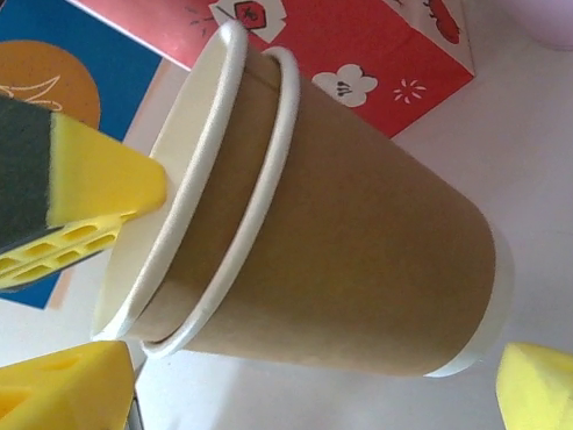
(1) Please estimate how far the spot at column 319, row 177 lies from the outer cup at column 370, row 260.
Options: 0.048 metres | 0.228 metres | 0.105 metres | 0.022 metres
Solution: 0.022 metres
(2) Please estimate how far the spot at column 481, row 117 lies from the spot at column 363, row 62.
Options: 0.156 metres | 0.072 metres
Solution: 0.072 metres
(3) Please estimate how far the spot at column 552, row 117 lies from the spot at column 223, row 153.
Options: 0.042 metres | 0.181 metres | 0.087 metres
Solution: 0.181 metres
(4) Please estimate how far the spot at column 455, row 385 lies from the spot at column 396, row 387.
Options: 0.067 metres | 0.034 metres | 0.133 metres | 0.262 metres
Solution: 0.034 metres
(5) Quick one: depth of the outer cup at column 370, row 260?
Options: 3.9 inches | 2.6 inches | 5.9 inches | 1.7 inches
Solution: 3.9 inches
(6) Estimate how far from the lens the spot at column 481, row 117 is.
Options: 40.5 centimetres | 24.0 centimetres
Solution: 24.0 centimetres
